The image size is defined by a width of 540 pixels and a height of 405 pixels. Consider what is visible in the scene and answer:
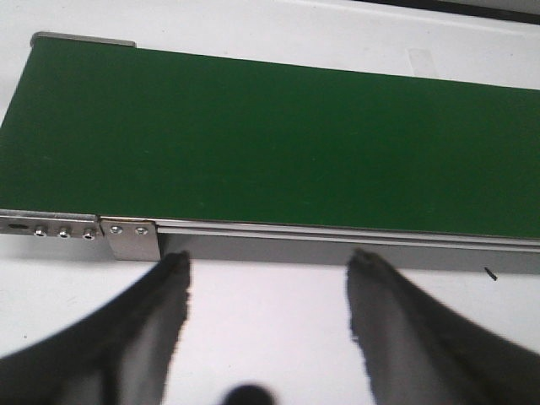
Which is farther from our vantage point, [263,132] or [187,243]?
[187,243]

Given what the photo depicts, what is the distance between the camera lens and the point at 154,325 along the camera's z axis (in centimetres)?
8.3

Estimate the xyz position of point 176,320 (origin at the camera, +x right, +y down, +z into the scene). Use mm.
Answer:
(-23, 32, 101)

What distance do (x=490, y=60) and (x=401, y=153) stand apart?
276 mm

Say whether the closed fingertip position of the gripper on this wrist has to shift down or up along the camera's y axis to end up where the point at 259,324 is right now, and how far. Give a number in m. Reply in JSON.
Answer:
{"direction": "down", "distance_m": 0.072}

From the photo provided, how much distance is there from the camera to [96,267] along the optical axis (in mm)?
316

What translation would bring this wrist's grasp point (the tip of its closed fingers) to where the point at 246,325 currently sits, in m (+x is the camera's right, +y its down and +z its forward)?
(-0.018, 0.072, 0.196)

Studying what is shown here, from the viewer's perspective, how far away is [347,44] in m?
0.48

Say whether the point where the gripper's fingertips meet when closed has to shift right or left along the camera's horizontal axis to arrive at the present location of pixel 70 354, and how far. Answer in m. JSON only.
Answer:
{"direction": "left", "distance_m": 0.030}

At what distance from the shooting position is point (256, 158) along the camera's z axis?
302 mm

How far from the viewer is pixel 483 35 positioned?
52.9 centimetres

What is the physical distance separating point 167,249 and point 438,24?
1.417 ft

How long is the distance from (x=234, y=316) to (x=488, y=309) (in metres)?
0.21

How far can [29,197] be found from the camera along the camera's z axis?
26.1 cm

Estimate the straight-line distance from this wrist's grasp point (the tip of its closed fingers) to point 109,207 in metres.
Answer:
0.18

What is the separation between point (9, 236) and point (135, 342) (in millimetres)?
301

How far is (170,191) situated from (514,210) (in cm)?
25.4

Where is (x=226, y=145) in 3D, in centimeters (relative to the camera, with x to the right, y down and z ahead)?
(-3.2, -2.9, 30.3)

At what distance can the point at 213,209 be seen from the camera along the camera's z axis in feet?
0.91

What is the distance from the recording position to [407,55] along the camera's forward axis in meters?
0.49

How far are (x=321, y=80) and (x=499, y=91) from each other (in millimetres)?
165

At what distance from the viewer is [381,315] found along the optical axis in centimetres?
9.3

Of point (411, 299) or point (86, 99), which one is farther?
point (86, 99)

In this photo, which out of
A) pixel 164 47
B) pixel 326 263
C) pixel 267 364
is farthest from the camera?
pixel 164 47

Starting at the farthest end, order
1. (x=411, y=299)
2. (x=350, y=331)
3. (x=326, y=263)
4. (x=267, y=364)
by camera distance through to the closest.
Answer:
(x=326, y=263), (x=350, y=331), (x=267, y=364), (x=411, y=299)

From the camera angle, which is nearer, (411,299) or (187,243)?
(411,299)

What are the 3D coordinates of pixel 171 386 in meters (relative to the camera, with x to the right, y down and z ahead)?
(-0.067, 0.137, 0.285)
